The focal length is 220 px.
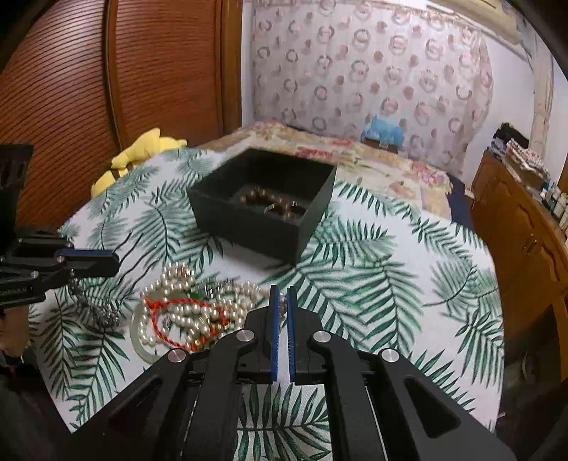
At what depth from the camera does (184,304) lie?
0.555 feet

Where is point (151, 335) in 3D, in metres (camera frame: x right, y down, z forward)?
(-0.117, 0.086, 0.156)

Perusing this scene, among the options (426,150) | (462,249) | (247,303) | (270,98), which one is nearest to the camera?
(247,303)

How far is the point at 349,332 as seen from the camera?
16.7 centimetres

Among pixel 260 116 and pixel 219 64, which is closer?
pixel 219 64

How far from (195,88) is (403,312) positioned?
4.436ft

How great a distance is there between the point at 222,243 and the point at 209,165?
8.36 inches

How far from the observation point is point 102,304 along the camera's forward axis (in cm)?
16.9

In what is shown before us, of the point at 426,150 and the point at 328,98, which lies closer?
the point at 426,150

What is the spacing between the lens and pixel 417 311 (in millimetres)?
175

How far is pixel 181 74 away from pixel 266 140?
0.662 m

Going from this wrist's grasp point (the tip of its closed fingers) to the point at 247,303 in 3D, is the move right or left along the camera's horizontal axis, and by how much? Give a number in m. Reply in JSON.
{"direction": "left", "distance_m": 0.032}

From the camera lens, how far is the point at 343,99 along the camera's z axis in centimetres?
165.2

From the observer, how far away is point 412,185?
95.1cm

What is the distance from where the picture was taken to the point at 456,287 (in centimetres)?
19.1

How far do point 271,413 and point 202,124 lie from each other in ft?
4.588

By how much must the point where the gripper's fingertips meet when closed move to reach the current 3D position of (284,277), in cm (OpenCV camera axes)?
(0.0, 0.0, 7.8)

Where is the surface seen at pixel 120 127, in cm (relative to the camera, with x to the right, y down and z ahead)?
(-72.3, -49.9, 67.7)

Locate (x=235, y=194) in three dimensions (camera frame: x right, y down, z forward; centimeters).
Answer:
(-6.6, -6.2, 29.6)

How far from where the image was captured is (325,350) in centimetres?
7.3

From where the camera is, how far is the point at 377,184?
3.042ft

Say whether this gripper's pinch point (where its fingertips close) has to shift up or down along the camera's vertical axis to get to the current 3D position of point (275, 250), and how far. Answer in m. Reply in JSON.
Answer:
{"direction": "up", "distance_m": 0.025}

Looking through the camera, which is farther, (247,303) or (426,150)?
(426,150)

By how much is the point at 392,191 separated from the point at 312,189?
2.551ft

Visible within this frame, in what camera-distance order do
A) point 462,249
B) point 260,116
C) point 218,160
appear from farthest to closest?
point 260,116 > point 218,160 > point 462,249

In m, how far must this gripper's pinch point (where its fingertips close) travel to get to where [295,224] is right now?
0.068

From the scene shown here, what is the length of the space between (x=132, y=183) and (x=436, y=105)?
6.945ft
